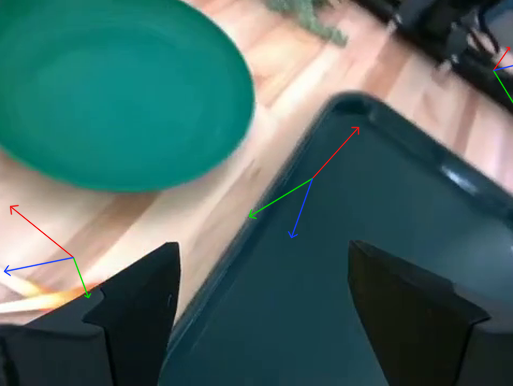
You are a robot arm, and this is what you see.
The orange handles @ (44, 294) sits 21.2 cm from the gripper's fingertips.
